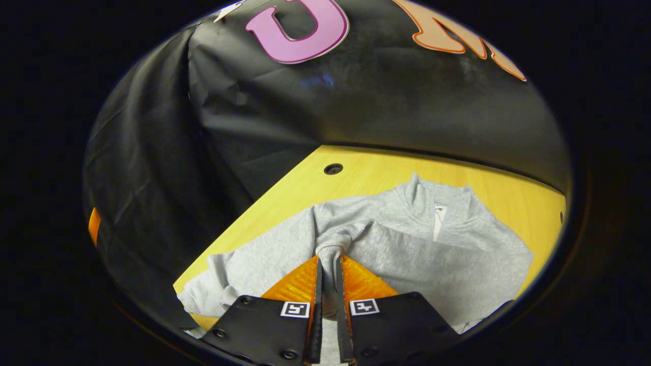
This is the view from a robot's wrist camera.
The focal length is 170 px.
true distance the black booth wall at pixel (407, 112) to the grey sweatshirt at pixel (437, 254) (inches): 13.5
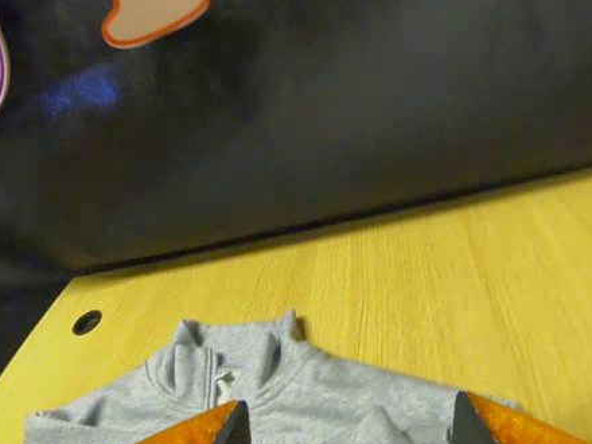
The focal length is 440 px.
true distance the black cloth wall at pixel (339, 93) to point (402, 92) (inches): 2.4
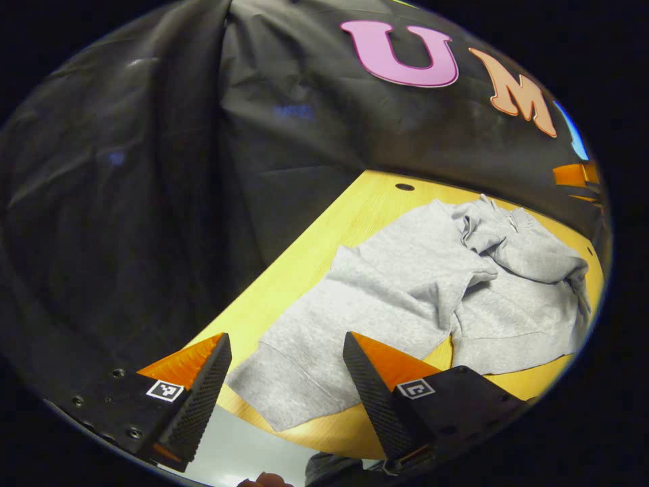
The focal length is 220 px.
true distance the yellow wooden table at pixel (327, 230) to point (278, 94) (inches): 19.1
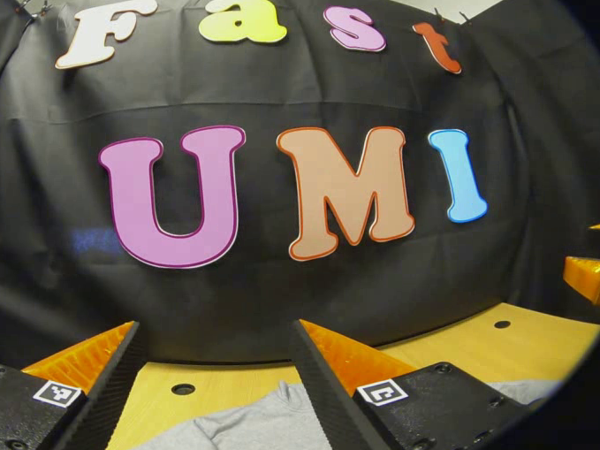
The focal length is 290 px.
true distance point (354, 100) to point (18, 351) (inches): 44.3
